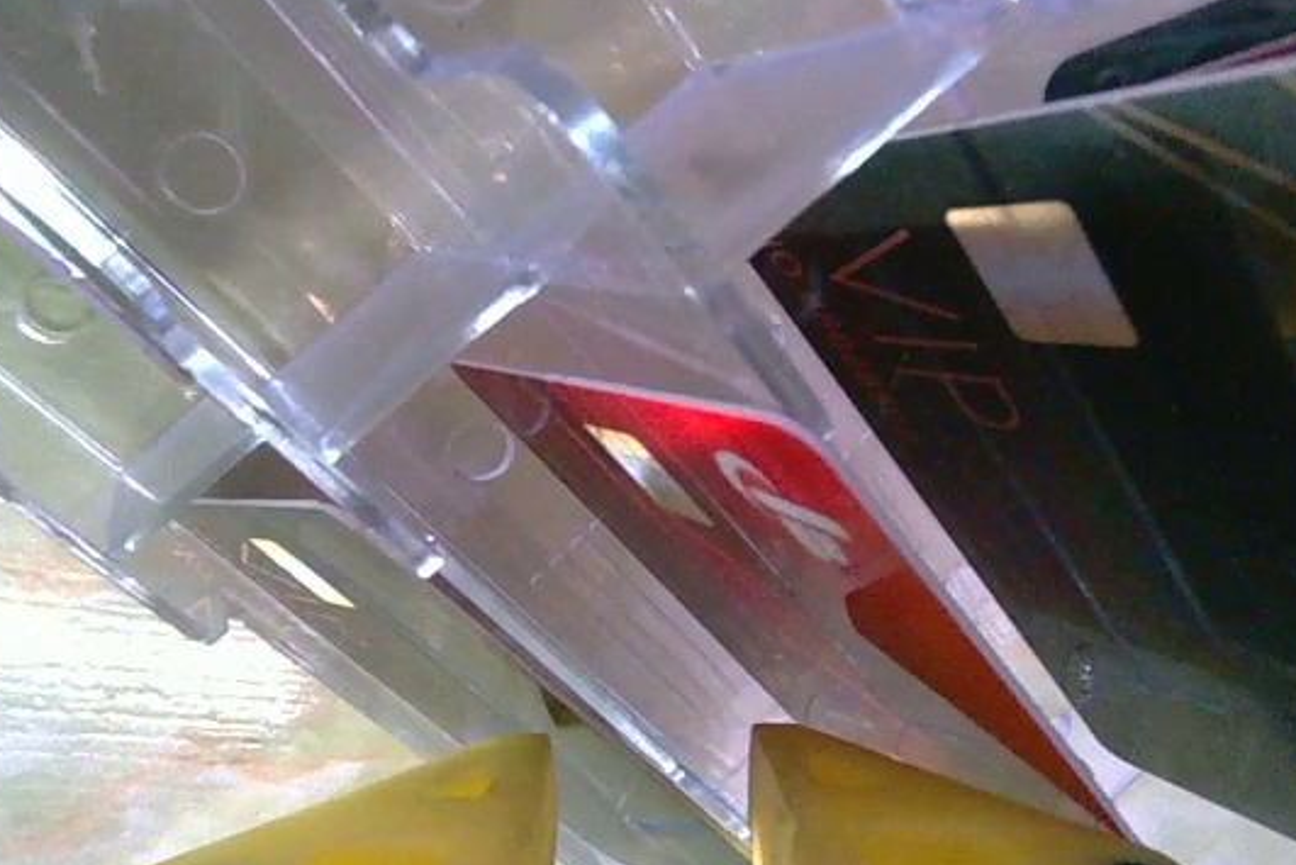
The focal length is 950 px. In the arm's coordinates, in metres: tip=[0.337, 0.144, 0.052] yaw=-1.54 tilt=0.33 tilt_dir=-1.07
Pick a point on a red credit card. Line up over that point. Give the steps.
Red credit card: at (727, 498)
Where the gripper would land: (572, 613)
Error right in the picture ≈ 0.000 m
Error up in the picture ≈ 0.036 m
Picture right, in the arm's axes = (cos(yaw), sin(yaw)) = (cos(-1.54), sin(-1.54)) = (0.031, -1.000)
Picture up, in the arm's axes = (-sin(yaw), cos(yaw)) = (1.000, 0.031)
Move = error right × picture right + error up × picture up = 0.000 × (0.031, -1.000) + 0.036 × (1.000, 0.031) = (0.036, 0.001) m
Goal = tip + move = (0.337, 0.144) + (0.036, 0.001) = (0.373, 0.145) m
Length of the move = √(0.036² + 0.001²) = 0.036 m
Lined up before the move (within 0.02 m)? 0.036 ≥ 0.02, so no
